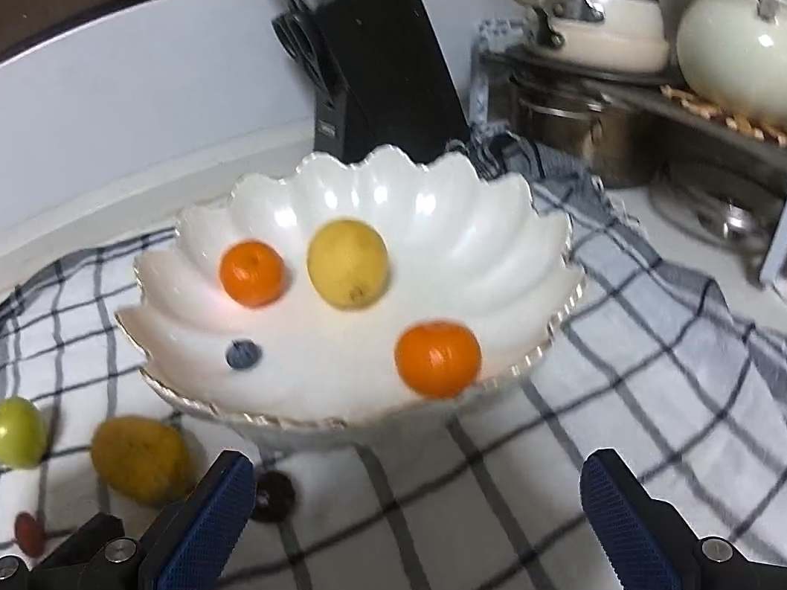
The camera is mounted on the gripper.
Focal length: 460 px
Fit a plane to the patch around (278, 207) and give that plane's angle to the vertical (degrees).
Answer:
37 deg.
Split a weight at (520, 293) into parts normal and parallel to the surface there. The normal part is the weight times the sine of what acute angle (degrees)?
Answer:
43 deg.
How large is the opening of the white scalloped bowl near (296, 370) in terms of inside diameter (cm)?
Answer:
27.3 cm.
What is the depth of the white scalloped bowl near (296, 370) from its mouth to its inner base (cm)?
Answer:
6.3 cm.
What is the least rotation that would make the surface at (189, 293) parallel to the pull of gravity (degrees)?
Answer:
37 deg.
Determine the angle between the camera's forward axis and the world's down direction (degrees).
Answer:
52 deg.
